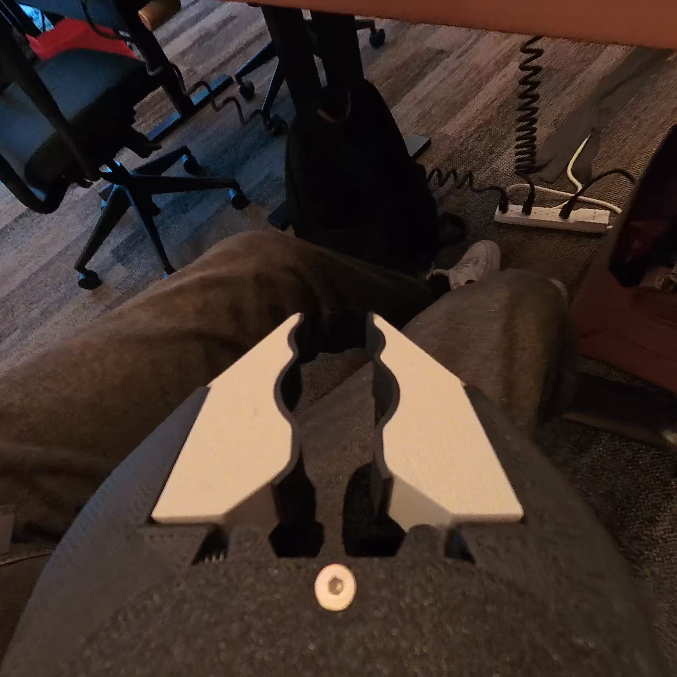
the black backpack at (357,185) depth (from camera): 0.765 meters
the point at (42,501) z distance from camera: 0.193 meters
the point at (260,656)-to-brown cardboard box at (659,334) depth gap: 0.499 meters
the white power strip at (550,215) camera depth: 0.899 meters
